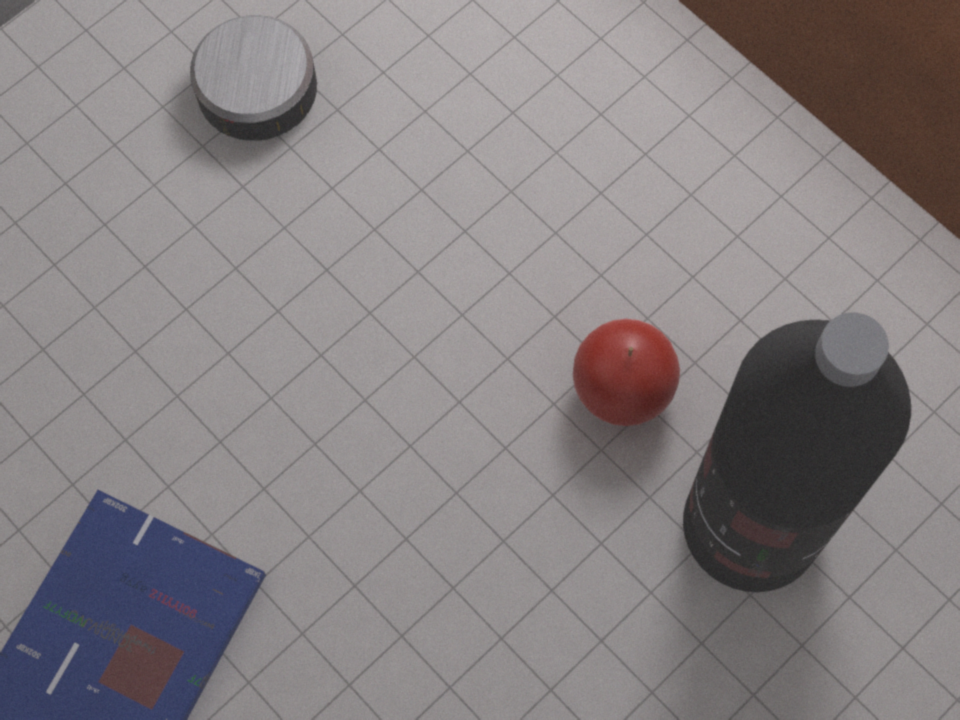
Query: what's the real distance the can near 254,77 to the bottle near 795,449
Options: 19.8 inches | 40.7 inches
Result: 19.8 inches
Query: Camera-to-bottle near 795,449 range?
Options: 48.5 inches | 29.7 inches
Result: 29.7 inches
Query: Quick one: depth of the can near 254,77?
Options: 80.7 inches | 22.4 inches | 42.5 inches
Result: 42.5 inches
